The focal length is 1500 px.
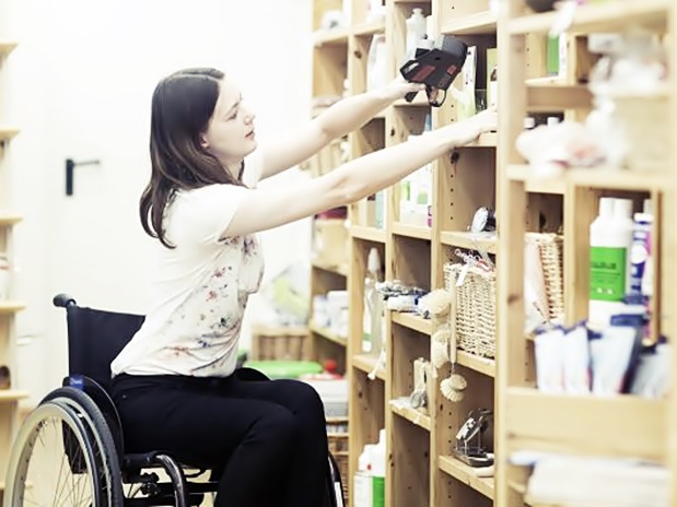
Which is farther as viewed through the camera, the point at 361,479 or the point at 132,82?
the point at 132,82

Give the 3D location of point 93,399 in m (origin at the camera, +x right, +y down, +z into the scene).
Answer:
(-0.55, 0.33, 3.37)

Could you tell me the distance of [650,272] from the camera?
2740mm

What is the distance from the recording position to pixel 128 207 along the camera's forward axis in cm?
623

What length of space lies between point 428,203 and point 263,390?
784 mm

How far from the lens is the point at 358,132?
4607mm

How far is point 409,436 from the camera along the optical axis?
417 cm

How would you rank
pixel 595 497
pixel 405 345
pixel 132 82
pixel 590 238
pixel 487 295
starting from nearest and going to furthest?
pixel 595 497 < pixel 590 238 < pixel 487 295 < pixel 405 345 < pixel 132 82

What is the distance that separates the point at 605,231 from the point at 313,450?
807mm

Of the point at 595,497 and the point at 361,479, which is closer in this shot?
the point at 595,497

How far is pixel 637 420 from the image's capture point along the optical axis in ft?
7.12

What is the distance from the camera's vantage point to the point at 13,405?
197 inches

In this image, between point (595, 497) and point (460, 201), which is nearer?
point (595, 497)

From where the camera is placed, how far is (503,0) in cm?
252

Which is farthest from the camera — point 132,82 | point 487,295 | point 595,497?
point 132,82

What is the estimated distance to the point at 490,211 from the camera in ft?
12.1

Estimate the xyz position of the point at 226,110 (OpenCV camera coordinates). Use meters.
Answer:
(-0.25, -0.33, 3.41)

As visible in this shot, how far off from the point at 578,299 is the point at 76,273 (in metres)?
3.65

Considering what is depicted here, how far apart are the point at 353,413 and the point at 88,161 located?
2.05m

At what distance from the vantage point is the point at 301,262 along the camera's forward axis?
20.2ft

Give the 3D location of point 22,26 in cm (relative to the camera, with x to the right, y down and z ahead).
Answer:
(-127, -91, 599)

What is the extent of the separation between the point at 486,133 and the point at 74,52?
308cm

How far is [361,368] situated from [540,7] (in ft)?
7.23
